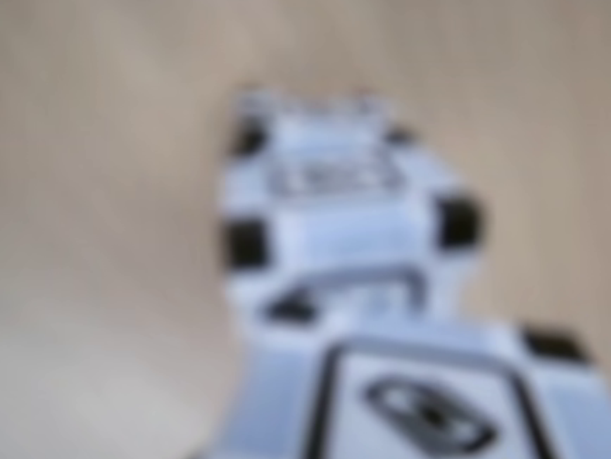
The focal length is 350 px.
Would you say the spot at pixel [503, 287] sits under 20 in away from the camera? -> Yes
What is the depth value of the spot at pixel [504, 251]? Tell me briefly. -> The estimated depth of the spot at pixel [504, 251] from the camera is 6.7 in.
How far off is the spot at pixel [492, 247] from the spot at pixel [504, 251]? Tell me briefly. -> The spot at pixel [504, 251] and the spot at pixel [492, 247] are 0.3 in apart.
Checking: how far is the spot at pixel [492, 247] from my camera right now? Tell me briefly. -> The spot at pixel [492, 247] has a depth from the camera of 6.7 in.
Please report the distance between the lens and the spot at pixel [327, 87]. Tell me briefly. -> The distance between the lens and the spot at pixel [327, 87] is 6.2 in.
